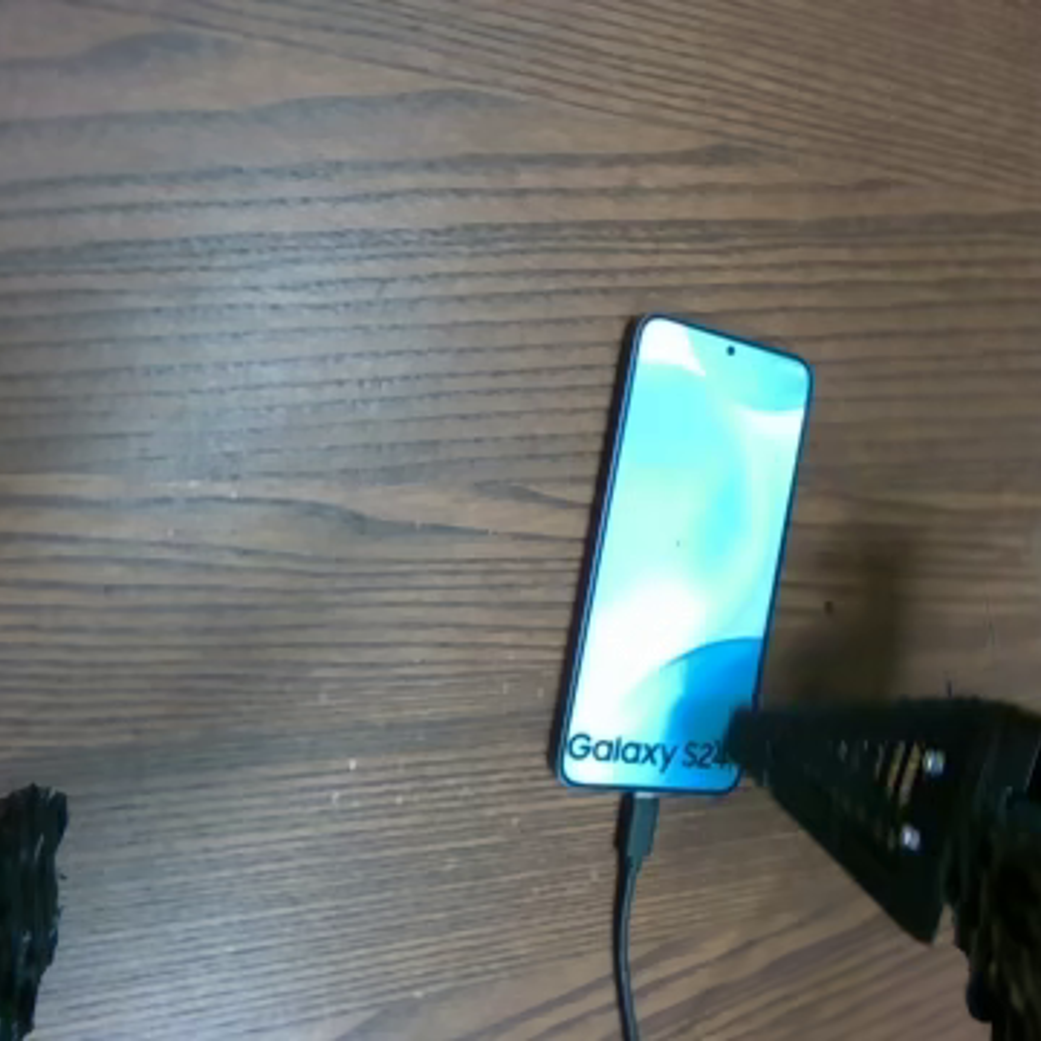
Estimate the physical length of the phone from the picture.

~6.1 in

